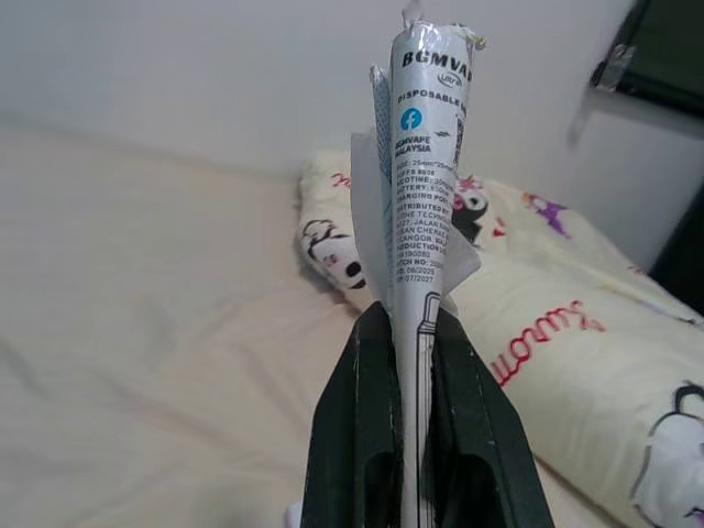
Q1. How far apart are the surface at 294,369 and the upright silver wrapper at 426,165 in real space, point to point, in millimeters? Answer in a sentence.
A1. The distance from the surface at 294,369 to the upright silver wrapper at 426,165 is 352 millimeters.

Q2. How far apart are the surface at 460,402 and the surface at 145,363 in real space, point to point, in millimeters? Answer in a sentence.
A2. The distance from the surface at 460,402 to the surface at 145,363 is 364 millimeters.

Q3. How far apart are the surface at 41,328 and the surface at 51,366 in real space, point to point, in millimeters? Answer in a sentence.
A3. The distance from the surface at 41,328 to the surface at 51,366 is 51 millimeters.

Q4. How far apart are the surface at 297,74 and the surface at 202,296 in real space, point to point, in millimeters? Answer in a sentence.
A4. The distance from the surface at 297,74 to the surface at 202,296 is 518 millimeters.

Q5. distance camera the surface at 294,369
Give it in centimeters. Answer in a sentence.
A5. The surface at 294,369 appears at a camera distance of 41.2 centimeters.

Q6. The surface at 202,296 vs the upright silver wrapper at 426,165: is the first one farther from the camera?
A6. Yep.

